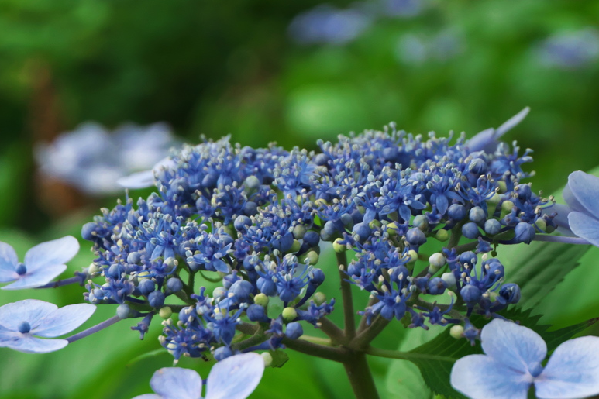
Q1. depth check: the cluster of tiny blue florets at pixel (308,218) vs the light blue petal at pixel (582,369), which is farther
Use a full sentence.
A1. Ranking the cluster of tiny blue florets at pixel (308,218) and the light blue petal at pixel (582,369) by depth, the farther comes out as the cluster of tiny blue florets.

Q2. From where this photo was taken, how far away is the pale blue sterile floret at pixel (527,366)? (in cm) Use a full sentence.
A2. The z-distance from the camera to the pale blue sterile floret at pixel (527,366) is 18.6 cm.

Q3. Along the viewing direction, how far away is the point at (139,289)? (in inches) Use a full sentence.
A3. Relative to the camera, the point at (139,289) sits at a depth of 8.2 in.

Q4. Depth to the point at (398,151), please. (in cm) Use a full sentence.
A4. The camera is separated from the point at (398,151) by 23.5 cm.

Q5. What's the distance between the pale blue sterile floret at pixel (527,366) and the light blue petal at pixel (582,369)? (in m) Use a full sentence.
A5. The pale blue sterile floret at pixel (527,366) and the light blue petal at pixel (582,369) sit about 0.009 m from each other.

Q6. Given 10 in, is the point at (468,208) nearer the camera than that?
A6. yes

